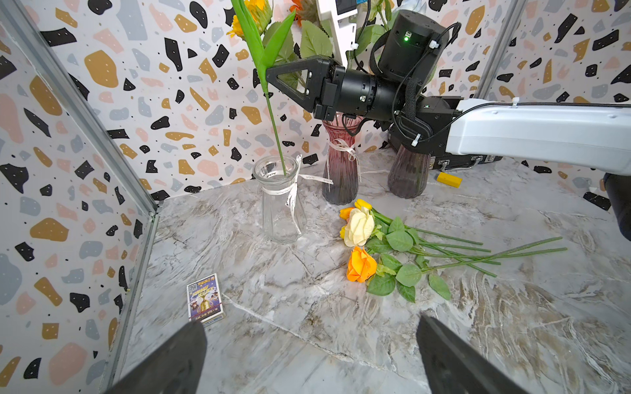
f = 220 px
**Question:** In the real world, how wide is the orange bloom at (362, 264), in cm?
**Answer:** 5.4 centimeters

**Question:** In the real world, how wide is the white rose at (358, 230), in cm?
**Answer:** 5.6 centimeters

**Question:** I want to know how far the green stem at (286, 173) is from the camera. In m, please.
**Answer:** 0.447 meters

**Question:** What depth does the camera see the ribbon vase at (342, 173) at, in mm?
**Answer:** 541 millimeters

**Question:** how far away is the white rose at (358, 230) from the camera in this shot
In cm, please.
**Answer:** 46.7 centimeters

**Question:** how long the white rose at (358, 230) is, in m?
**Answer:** 0.084 meters

